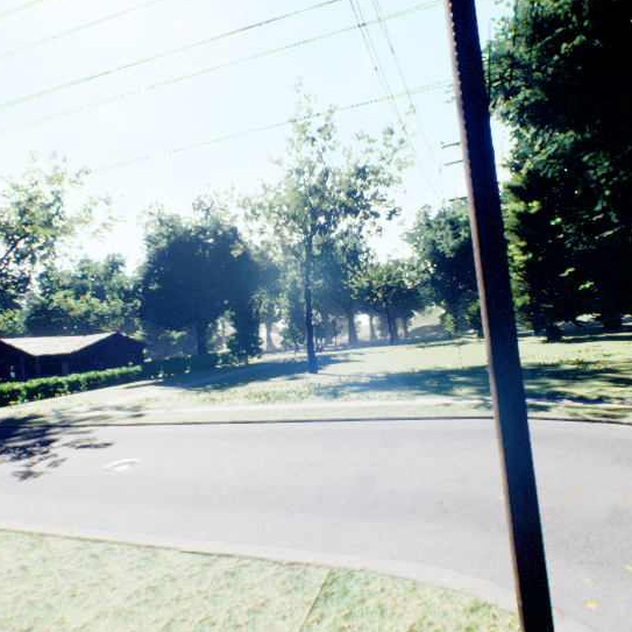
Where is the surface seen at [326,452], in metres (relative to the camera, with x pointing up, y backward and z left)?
(-3.95, -10.76, -0.31)

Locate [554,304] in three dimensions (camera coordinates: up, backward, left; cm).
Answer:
(133, -4315, -2797)

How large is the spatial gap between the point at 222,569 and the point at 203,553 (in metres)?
0.66

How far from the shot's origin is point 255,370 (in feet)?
148

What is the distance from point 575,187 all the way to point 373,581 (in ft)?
176

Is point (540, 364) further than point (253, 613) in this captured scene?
Yes

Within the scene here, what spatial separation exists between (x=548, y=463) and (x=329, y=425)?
7.47 metres

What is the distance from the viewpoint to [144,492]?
912 cm

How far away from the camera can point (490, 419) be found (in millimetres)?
12402

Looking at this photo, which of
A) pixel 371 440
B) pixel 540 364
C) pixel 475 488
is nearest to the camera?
pixel 475 488

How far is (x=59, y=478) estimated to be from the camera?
10919 millimetres

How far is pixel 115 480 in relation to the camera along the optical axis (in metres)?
10.3

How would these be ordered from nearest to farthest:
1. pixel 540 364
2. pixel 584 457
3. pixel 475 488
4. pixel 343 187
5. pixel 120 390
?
pixel 475 488
pixel 584 457
pixel 540 364
pixel 343 187
pixel 120 390

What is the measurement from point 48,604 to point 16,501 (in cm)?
594

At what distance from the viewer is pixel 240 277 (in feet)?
207

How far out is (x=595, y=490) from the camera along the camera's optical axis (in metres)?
6.76

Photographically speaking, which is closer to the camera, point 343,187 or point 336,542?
point 336,542

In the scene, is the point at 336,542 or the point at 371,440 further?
the point at 371,440

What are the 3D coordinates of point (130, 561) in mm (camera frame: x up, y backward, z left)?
(-3910, -5953, 2939)

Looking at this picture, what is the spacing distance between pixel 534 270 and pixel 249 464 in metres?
44.4

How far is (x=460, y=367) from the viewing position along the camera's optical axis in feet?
90.6

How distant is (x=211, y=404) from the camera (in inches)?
869

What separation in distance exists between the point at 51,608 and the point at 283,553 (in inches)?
124
